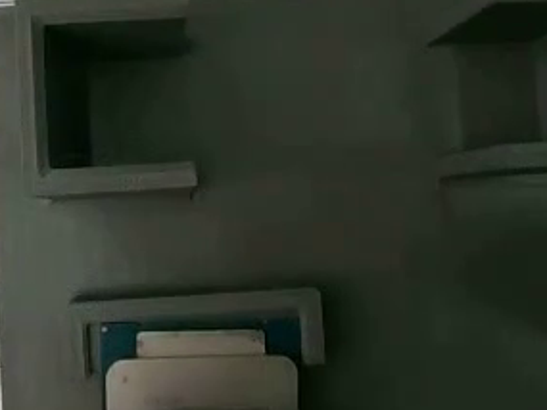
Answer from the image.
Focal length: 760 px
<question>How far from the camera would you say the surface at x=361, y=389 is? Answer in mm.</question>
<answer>189 millimeters</answer>
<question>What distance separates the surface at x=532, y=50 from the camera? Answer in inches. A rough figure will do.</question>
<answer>8 inches</answer>
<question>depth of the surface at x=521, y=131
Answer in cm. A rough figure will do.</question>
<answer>19 centimeters</answer>
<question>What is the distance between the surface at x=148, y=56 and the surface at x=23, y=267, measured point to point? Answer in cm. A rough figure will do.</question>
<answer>6 centimeters</answer>
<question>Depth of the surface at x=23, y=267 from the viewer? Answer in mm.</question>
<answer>177 millimeters</answer>
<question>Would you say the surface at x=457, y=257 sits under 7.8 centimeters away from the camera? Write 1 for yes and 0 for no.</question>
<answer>0</answer>
